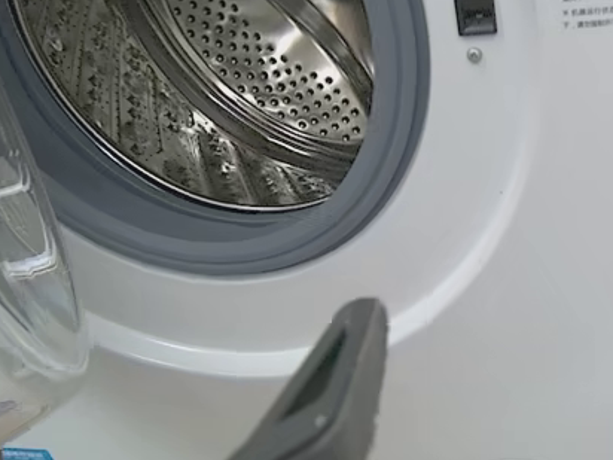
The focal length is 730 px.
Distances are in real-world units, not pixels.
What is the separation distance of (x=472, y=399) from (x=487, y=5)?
0.928 feet

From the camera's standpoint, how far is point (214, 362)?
61.3cm

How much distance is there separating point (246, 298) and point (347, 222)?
113mm

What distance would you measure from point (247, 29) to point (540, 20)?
555 mm

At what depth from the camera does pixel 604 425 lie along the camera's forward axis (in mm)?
509

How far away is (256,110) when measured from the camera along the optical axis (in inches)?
37.41

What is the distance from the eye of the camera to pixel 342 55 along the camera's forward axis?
855mm

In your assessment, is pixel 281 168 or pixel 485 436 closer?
pixel 485 436

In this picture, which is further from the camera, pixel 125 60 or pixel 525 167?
pixel 125 60

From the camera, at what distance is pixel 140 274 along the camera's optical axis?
2.000ft

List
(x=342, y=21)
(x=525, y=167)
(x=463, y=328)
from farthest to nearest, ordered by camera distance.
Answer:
(x=342, y=21)
(x=463, y=328)
(x=525, y=167)

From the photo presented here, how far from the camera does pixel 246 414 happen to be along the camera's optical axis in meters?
0.62

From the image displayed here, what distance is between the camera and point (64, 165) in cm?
61.4

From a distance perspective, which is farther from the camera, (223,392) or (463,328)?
(223,392)

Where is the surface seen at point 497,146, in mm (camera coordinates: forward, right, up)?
(448, 115, 52)

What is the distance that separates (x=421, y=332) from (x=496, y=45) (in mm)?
207

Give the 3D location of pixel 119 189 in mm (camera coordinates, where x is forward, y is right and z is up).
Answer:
(633, -138, 29)

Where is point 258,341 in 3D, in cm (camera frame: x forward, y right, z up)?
(59.8, -3.6, -8.7)

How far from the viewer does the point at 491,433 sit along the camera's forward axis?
0.55m

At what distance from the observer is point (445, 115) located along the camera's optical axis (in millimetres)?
454

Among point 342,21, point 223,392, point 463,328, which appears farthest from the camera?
point 342,21

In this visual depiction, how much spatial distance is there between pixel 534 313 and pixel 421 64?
178 millimetres

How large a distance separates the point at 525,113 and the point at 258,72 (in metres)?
0.54
